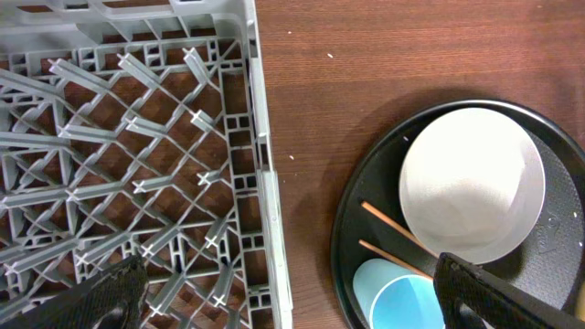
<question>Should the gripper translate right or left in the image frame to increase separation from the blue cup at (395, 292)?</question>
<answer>Left.</answer>
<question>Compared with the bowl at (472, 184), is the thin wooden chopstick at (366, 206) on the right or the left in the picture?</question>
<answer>Left.</answer>
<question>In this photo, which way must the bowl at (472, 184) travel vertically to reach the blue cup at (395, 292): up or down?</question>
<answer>Down.</answer>
